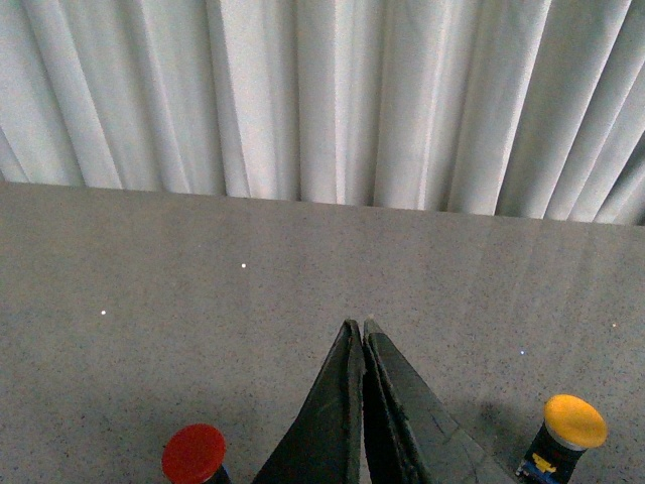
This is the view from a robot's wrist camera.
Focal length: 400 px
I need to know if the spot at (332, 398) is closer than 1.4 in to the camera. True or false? False.
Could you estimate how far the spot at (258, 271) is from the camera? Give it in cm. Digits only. 53.7
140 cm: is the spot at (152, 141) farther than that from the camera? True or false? False.
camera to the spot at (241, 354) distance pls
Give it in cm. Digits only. 41.0
